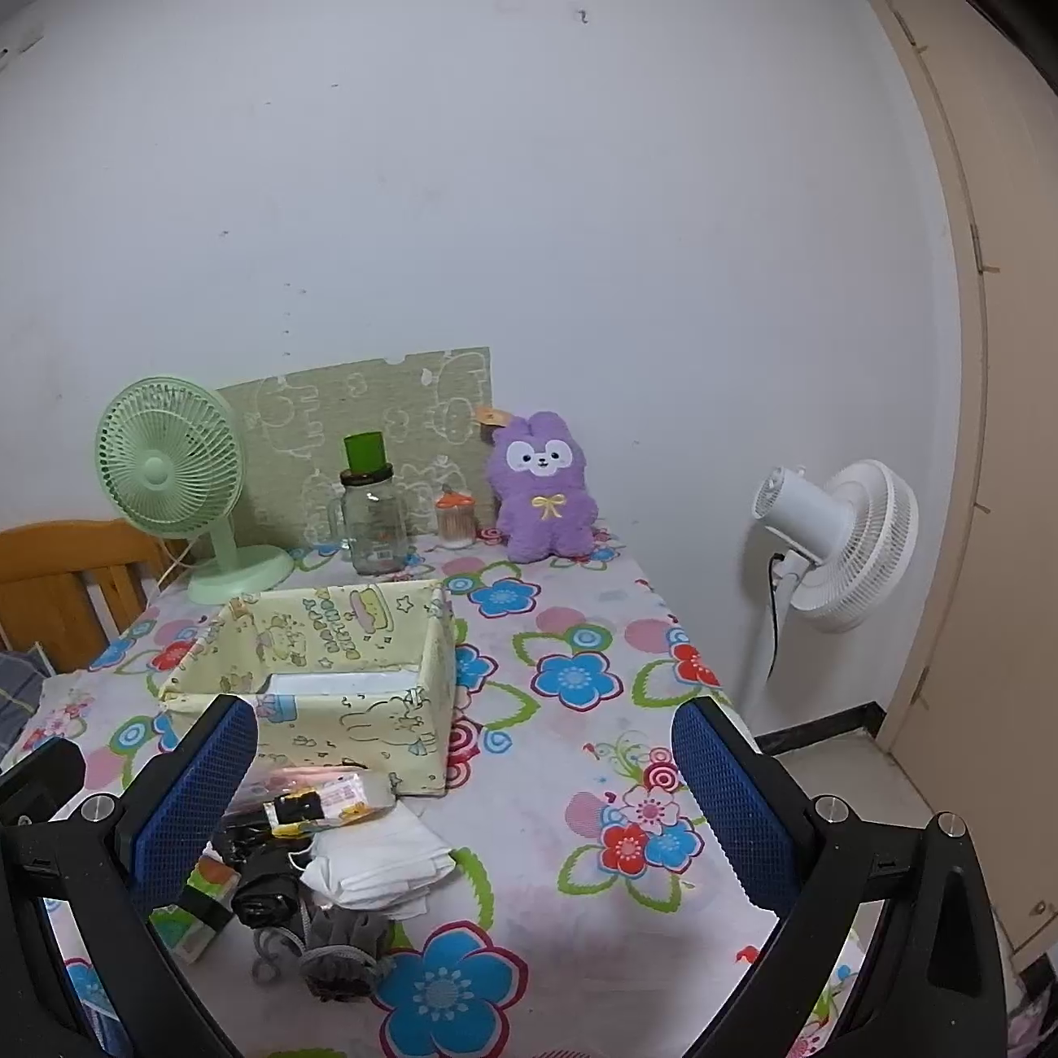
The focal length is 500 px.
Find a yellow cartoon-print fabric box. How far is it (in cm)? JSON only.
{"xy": [345, 724], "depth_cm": 29.3}
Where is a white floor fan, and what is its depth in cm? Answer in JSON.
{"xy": [833, 545], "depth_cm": 60.8}
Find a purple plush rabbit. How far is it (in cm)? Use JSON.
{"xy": [544, 488], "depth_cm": 65.2}
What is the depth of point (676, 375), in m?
0.71
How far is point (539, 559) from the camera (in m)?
0.66
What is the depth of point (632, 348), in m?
0.69
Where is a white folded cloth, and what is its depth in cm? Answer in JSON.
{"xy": [382, 867], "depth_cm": 22.3}
